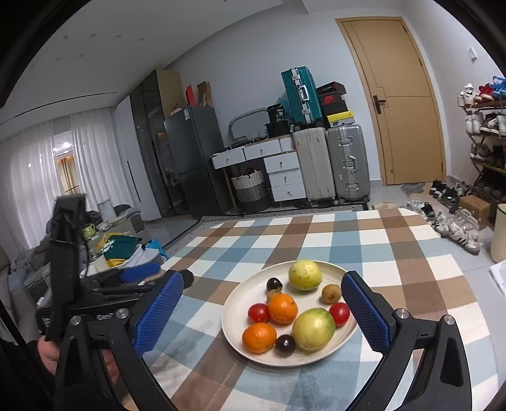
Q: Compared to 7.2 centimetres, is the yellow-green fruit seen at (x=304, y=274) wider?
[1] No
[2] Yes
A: 1
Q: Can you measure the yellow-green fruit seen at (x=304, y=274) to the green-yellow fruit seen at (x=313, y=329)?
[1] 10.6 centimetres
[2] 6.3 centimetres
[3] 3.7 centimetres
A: 1
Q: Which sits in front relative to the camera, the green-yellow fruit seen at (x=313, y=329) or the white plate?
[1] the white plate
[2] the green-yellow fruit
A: 2
